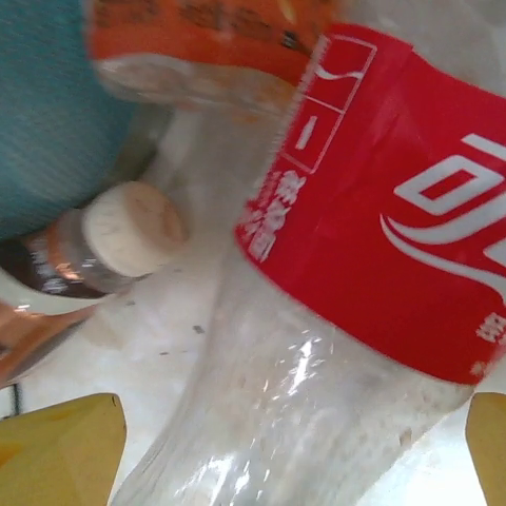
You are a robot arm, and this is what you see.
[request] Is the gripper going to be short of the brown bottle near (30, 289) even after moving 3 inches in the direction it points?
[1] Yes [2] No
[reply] [2]
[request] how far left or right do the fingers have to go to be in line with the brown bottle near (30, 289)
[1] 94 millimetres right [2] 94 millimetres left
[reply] [2]
